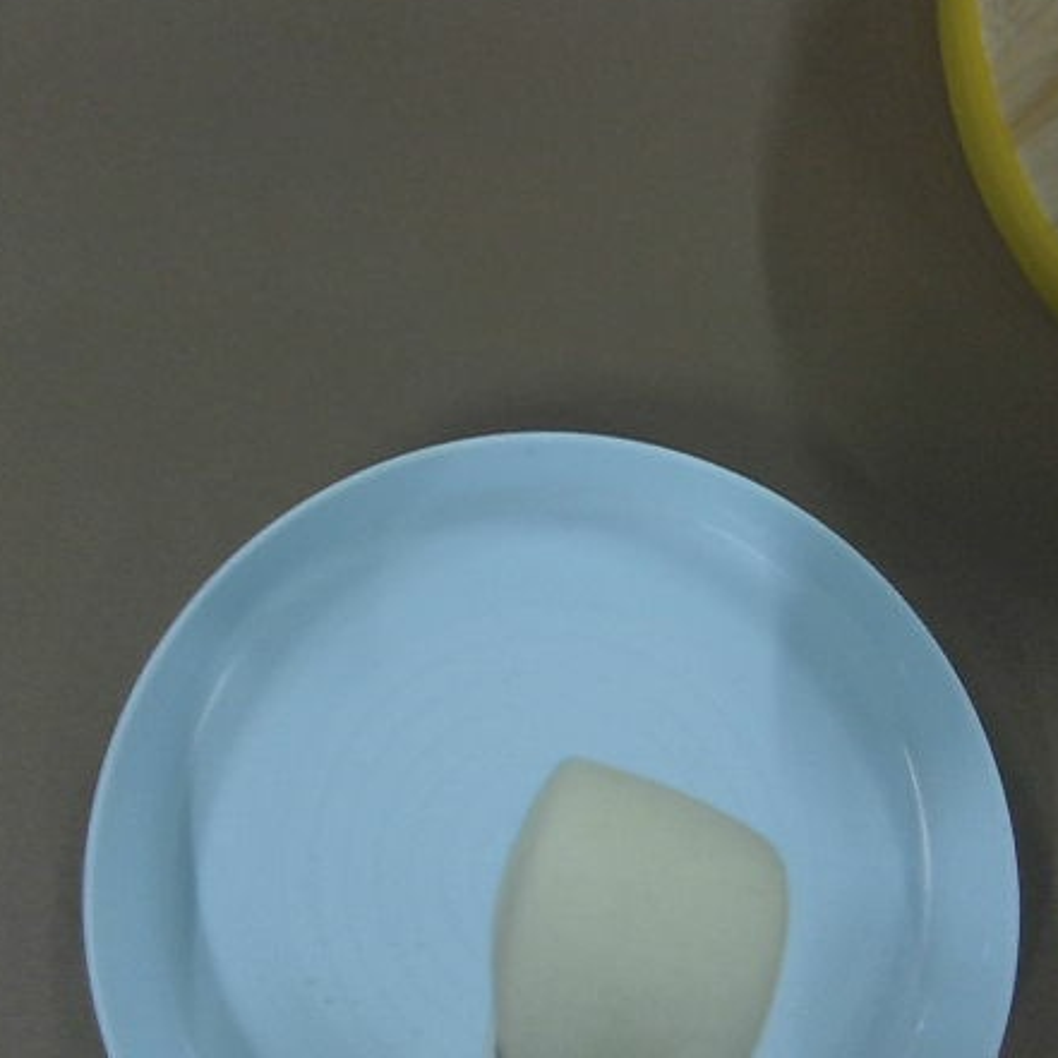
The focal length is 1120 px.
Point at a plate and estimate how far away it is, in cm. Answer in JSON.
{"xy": [481, 612], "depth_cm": 23.8}
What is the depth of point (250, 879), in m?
0.234
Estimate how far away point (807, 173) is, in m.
0.244
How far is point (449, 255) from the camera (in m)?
0.245
